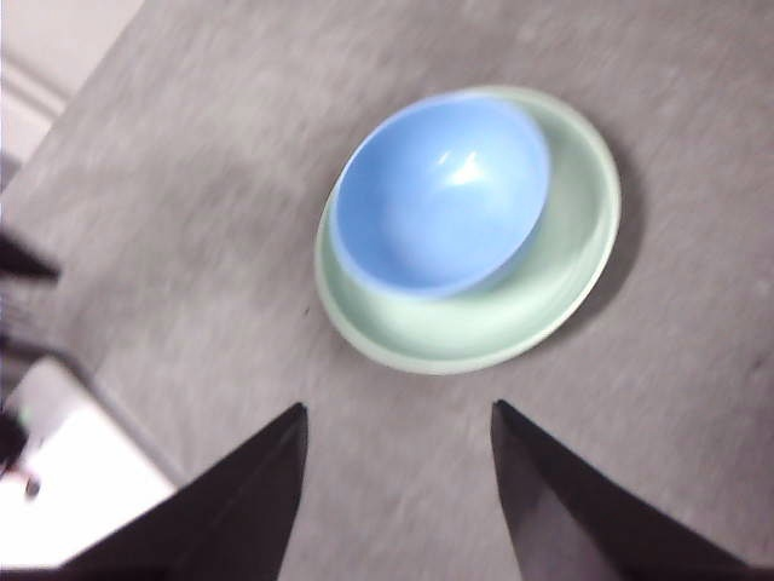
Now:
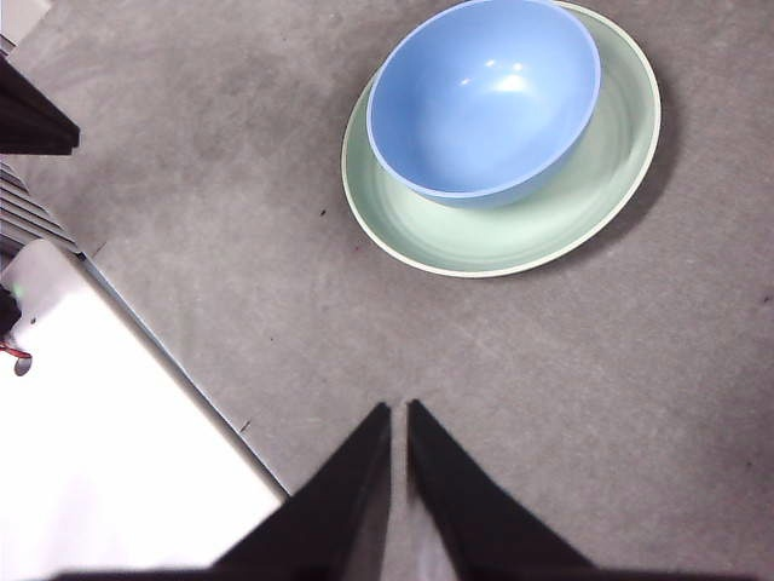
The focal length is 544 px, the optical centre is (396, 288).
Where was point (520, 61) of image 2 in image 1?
[473, 150]
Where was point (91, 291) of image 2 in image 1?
[93, 408]
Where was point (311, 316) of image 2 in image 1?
hidden
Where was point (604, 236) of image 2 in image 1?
[583, 311]
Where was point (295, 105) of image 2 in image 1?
[273, 209]
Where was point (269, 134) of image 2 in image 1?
[250, 239]
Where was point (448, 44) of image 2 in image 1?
[407, 141]
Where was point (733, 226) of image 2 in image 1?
[710, 290]
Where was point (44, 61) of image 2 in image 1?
[39, 189]
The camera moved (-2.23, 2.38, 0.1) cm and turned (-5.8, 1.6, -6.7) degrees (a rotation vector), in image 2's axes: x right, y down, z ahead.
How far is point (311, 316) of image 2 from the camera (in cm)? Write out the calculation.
Same point in image 1: hidden, so can't triangulate
Depth by eye ≈ 37.5 cm
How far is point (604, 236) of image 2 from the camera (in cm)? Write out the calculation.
Same point in image 1: (583, 311)
Lens distortion: small
With the camera's turn undone = (583, 311) rotated by (5.8, -1.6, 6.7) degrees = (565, 277)
Parallax in y = 277 - 236 = 41 px
Pixels from centre = 277 - 288 = -11 px
Depth = (focal length * move down - pixels from centre * move ahead) / parallax = (544 * 2.38 - (-11) * 0.1) / 41 = (1294.72 - (-1.1)) / 41 = 1295.82 / 41 = 31.6 cm
